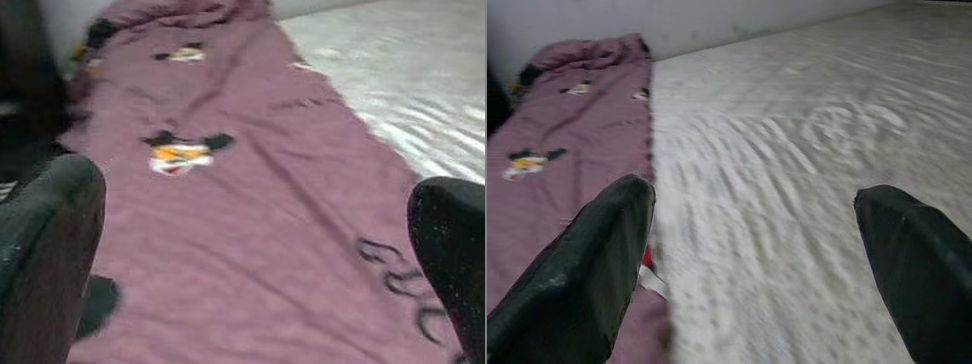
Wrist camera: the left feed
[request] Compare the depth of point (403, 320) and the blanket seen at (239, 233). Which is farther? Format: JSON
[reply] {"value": "blanket seen at (239, 233)"}
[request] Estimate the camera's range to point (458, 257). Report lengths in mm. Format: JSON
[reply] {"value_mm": 87}
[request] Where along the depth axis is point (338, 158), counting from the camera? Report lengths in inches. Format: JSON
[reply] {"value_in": 25.0}
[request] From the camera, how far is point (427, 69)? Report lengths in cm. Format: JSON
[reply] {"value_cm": 90.0}
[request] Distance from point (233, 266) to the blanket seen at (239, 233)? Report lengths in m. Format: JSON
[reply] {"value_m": 0.058}
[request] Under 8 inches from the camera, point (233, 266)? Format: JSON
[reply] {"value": false}
